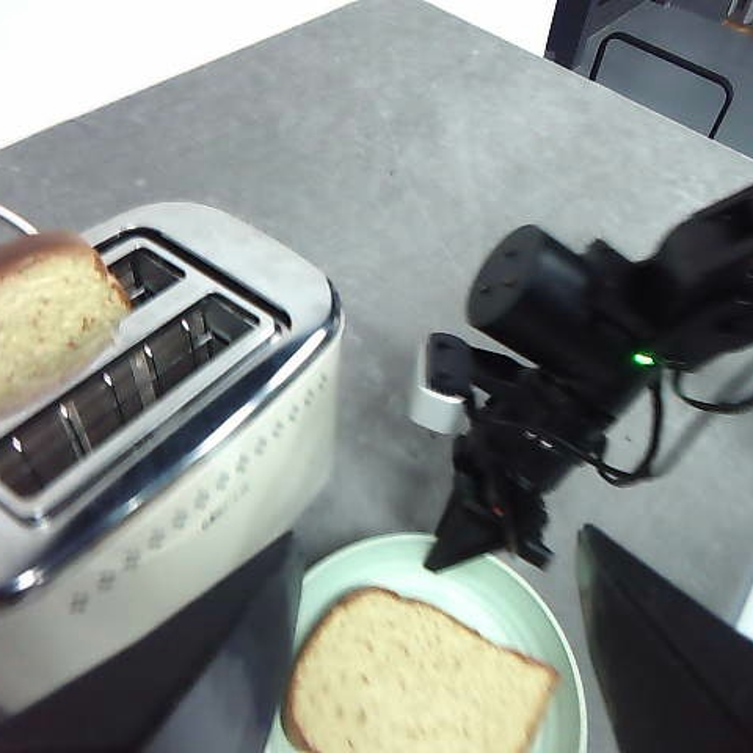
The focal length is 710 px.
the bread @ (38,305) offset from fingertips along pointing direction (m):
0.223
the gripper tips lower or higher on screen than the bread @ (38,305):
lower
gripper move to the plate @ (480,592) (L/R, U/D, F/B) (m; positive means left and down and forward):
(-0.026, 0.242, 0.306)
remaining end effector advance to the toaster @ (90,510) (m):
0.156
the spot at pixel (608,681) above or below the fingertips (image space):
below
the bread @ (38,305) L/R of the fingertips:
left
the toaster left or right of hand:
left
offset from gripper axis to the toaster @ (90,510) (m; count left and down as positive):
(0.148, 0.086)
